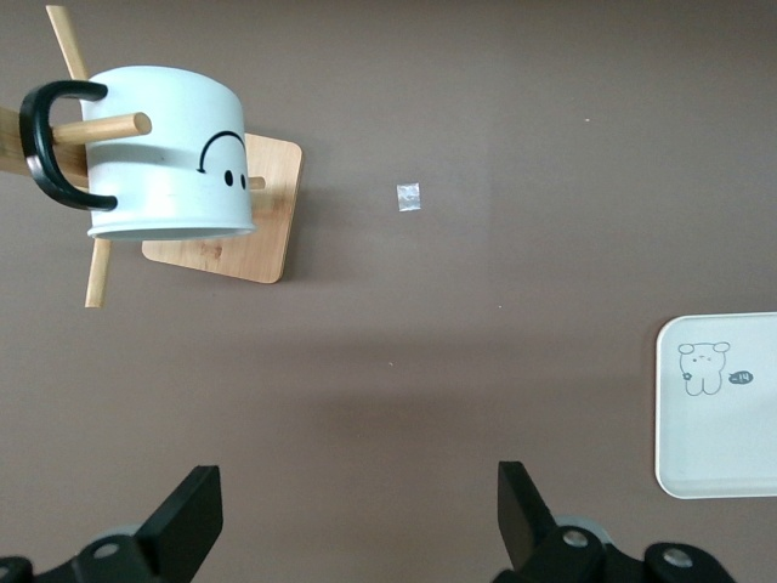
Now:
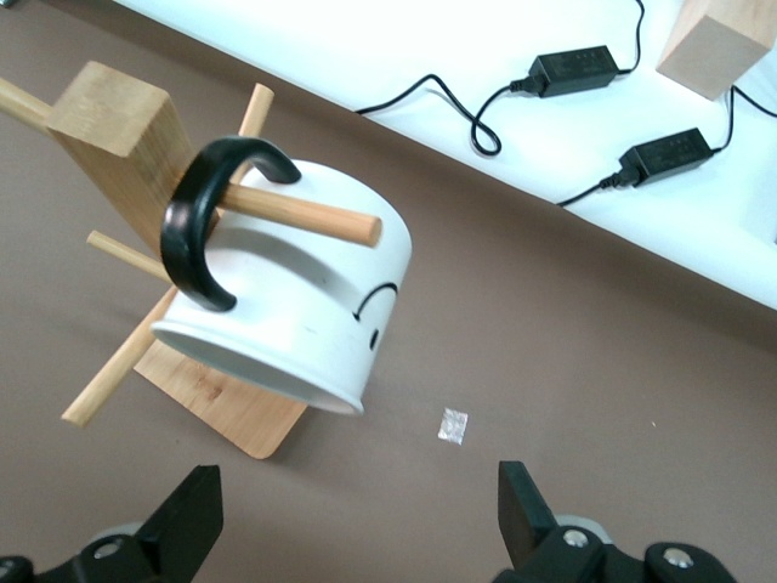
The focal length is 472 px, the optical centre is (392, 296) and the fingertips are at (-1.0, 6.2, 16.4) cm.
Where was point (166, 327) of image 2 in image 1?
[95, 231]
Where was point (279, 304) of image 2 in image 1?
[144, 187]
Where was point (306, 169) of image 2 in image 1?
[111, 79]
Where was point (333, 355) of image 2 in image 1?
[200, 204]
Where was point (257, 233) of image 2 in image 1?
[104, 147]
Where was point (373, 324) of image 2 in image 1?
[221, 168]
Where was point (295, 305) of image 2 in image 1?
[153, 183]
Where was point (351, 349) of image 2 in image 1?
[210, 193]
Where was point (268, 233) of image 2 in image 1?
[109, 143]
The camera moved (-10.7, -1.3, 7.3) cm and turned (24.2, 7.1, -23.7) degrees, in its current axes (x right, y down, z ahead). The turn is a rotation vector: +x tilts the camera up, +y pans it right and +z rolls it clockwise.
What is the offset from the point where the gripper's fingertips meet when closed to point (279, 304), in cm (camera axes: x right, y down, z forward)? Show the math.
Same point in image 1: (144, 187)
Lens distortion: small
Without the rotation = (144, 187) rotated by (-24.2, -7.1, 23.7) degrees = (107, 278)
Shift in x = 107 - 279 = -172 px
Pixels from centre = 107 - 392 = -285 px
Depth = (focal length * move right - pixels from centre * move ahead) / shift = (472 * (-10.7) - (-285) * 7.3) / (-172) = (-5050.4 - (-2080.5)) / (-172) = -2969.9 / (-172) = 17.3 cm
Right of the camera = (x - centre x) * depth / focal length = (279 - 392) * 17.3 / 472 = -4.1 cm
Down from the camera = (y - centre y) * depth / focal length = (304 - 296) * 17.3 / 472 = 0.3 cm
From the fingertips = (right, down, depth) - fingertips = (-4.1, 0.3, 17.3) - (-1.0, 6.2, 16.4) = (-3.1, -5.9, 0.9) cm
If I closed now, would that point be between the fingertips? no
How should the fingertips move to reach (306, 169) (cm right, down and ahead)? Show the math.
Same point in image 1: (111, 79)
Lens distortion: small
Without the rotation = (111, 79) rotated by (-24.2, -7.1, 23.7) degrees = (141, 184)
Shift in x = 141 - 306 = -165 px
Pixels from centre = 141 - 392 = -251 px
Depth = (focal length * move right - pixels from centre * move ahead) / shift = (472 * (-10.7) - (-251) * 7.3) / (-165) = (-5050.4 - (-1832.3)) / (-165) = -3218.1 / (-165) = 19.5 cm
Right of the camera = (x - centre x) * depth / focal length = (306 - 392) * 19.5 / 472 = -3.6 cm
Down from the camera = (y - centre y) * depth / focal length = (169 - 296) * 19.5 / 472 = -5.2 cm
From the fingertips = (right, down, depth) - fingertips = (-3.6, -5.2, 19.5) - (-1.0, 6.2, 16.4) = (-2.6, -11.4, 3.1) cm
If I closed now, would that point be between the fingertips? no
